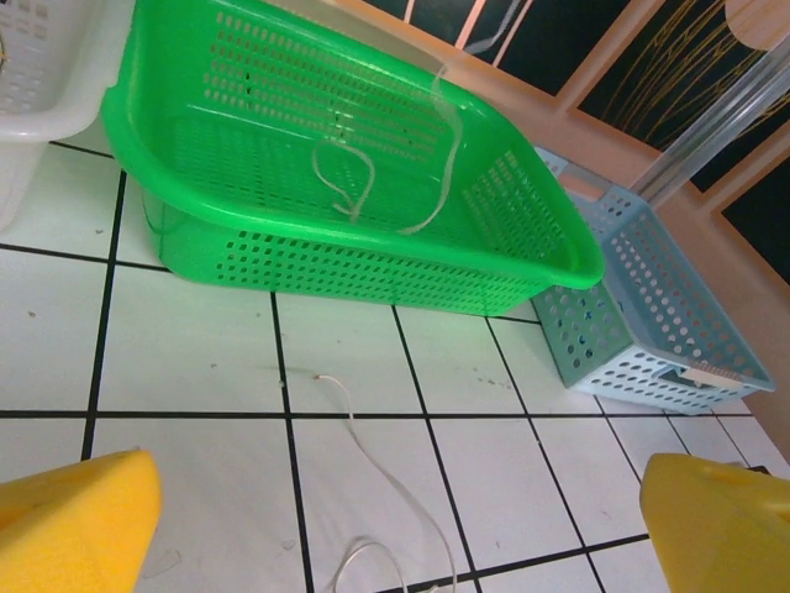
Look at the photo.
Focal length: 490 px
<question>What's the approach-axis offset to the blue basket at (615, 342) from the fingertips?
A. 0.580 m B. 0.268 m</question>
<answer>B.</answer>
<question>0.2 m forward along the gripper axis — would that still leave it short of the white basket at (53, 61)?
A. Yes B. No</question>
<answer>A.</answer>
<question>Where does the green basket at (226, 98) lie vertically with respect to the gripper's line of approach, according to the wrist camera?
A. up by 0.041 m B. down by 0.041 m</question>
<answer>A.</answer>
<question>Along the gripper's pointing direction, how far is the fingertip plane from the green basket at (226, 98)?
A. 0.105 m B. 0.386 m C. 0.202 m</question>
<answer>B.</answer>
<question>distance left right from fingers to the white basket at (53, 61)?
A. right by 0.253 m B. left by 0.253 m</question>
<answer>B.</answer>
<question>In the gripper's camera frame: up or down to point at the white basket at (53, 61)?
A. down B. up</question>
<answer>B.</answer>
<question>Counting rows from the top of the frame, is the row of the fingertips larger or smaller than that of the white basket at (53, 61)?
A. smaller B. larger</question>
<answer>B.</answer>
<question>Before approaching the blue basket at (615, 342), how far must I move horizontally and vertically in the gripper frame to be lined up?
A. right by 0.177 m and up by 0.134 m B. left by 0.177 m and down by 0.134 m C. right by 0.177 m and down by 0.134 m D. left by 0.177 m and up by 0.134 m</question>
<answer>C.</answer>
